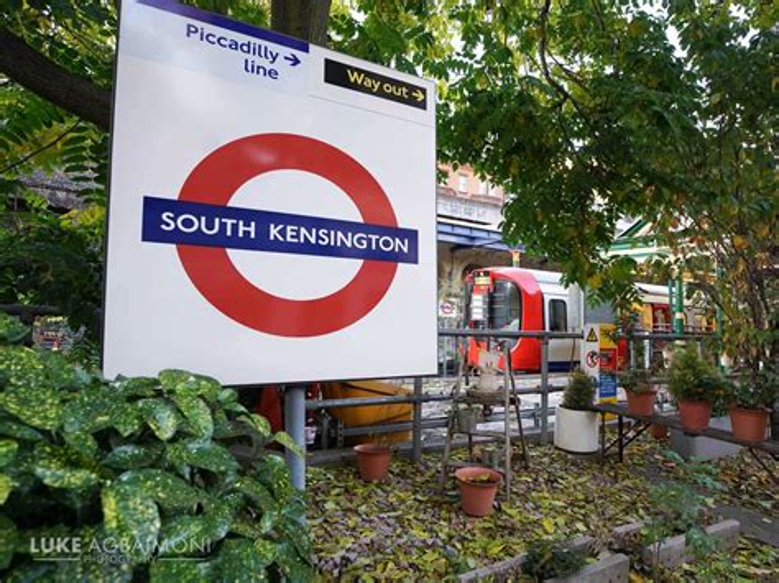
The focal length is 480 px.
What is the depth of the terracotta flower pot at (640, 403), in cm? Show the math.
Edges: (627, 403), (654, 403)
Real span ≈ 25.1 cm
Apparent span = 654 - 627 = 27 px
Depth = focal length · real span / apparent span = 480 · 25.1 / 27 = 446.2 cm
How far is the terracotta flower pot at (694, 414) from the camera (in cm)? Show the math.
Edges: (694, 400), (694, 433)
Real span ≈ 27.2 cm
Apparent span = 433 - 400 = 33 px
Depth = focal length · real span / apparent span = 480 · 27.2 / 33 = 395.6 cm
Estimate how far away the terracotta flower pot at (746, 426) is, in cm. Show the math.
Edges: (730, 423), (767, 423)
Real span ≈ 28.2 cm
Apparent span = 767 - 730 = 37 px
Depth = focal length · real span / apparent span = 480 · 28.2 / 37 = 365.8 cm
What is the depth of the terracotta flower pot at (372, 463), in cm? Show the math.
Edges: (372, 443), (372, 482)
Real span ≈ 30.3 cm
Apparent span = 482 - 443 = 39 px
Depth = focal length · real span / apparent span = 480 · 30.3 / 39 = 372.9 cm
